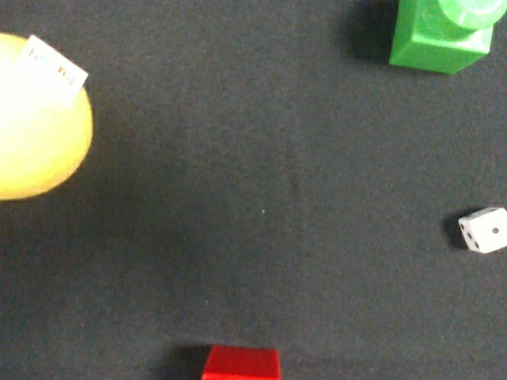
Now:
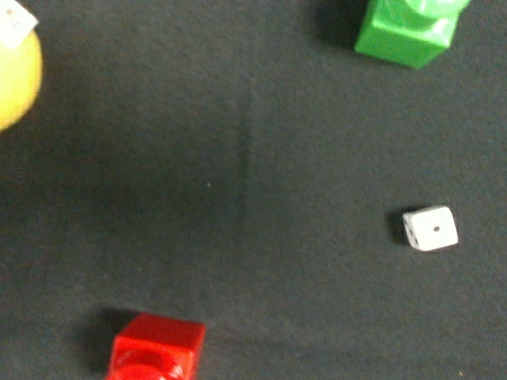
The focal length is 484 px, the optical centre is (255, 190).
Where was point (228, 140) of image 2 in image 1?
[277, 166]
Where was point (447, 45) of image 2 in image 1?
[486, 52]
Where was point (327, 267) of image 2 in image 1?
[390, 279]
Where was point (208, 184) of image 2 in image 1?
[263, 211]
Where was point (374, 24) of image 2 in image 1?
[413, 39]
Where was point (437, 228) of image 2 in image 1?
[496, 230]
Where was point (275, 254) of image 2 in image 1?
[336, 272]
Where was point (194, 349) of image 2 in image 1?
[277, 377]
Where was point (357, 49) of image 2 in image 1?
[391, 63]
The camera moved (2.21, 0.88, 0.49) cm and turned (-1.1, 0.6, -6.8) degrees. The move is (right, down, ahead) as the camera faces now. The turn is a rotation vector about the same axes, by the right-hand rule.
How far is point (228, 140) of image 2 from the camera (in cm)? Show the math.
Same point in image 1: (277, 166)
Lens distortion: small
Without the rotation = (277, 166) rotated by (1.1, -0.6, 6.8) degrees = (275, 159)
Parallax in x = 275 − 228 = 47 px
Pixels from centre = 275 − 255 = 20 px
Depth = (focal length × move right − pixels from centre × move ahead) ÷ parallax = (484 × 2.21 − 20 × 0.49) ÷ 47 = (1069.64 − 9.8) ÷ 47 = 1059.84 ÷ 47 = 22.5 cm
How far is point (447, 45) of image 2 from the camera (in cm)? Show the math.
Same point in image 1: (486, 52)
Lens distortion: small
Without the rotation = (486, 52) rotated by (1.1, -0.6, 6.8) degrees = (496, 71)
Parallax in x = 496 − 447 = 49 px
Pixels from centre = 496 − 255 = 241 px
Depth = (focal length × move right − pixels from centre × move ahead) ÷ parallax = (484 × 2.21 − 241 × 0.49) ÷ 49 = (1069.64 − 118.09) ÷ 49 = 951.55 ÷ 49 = 19.4 cm
